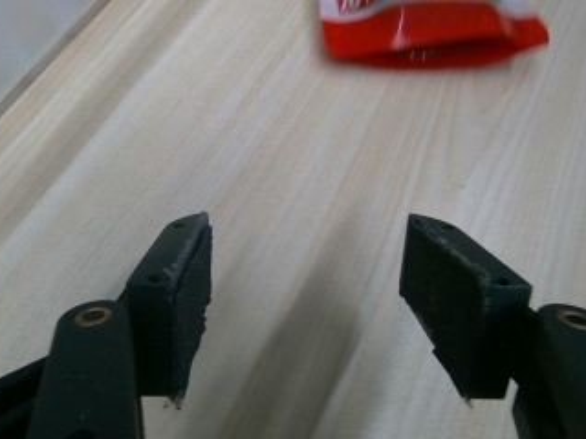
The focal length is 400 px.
Q: Looking at this photo, what's the depth of the spot at pixel [251, 112]?
A: Its depth is about 14.5cm.
Q: Checking: how far is the spot at pixel [103, 324] from the spot at pixel [319, 112]?
A: It comes to 11.3cm.
Q: How far into the scene is the spot at pixel [196, 344], counting from the camera?
A: That's 8.3cm.
